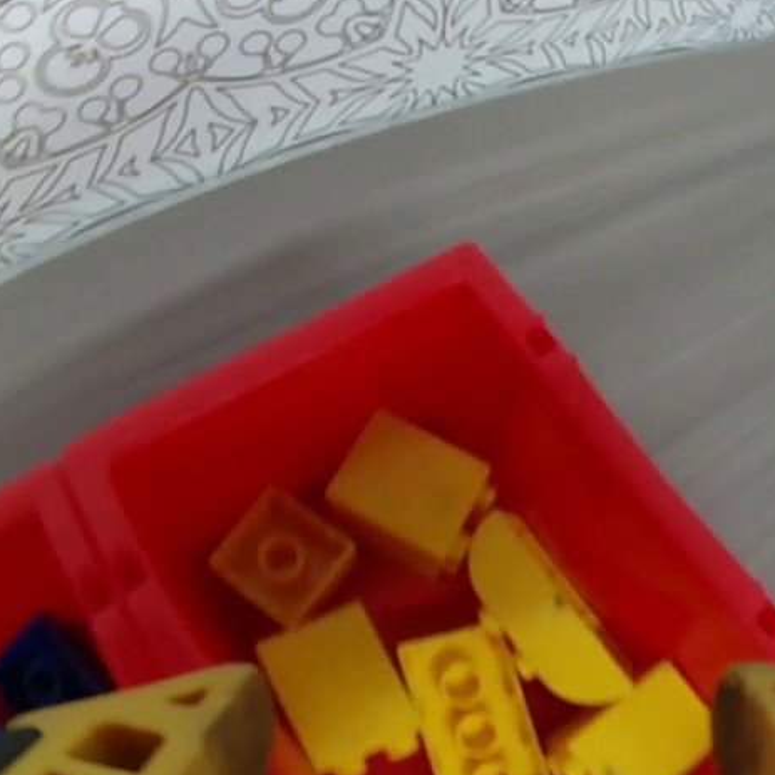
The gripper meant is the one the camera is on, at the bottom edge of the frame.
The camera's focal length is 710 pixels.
Q: Aligning with the blue brick at pixel x=42, y=670. Lateral correction? Vertical correction? Give it in inches. Round it.
A: 5 inches to the left, 3 inches down
Q: how far till the fingertips are even with the yellow brick at pixel x=484, y=752
Give it in inches. Round it.
A: 2 inches
Q: what's the in-plane offset to the yellow brick at pixel x=484, y=752 from the tool tip's line
Give it in inches. Round it.
A: 0 inches to the left, 4 inches down
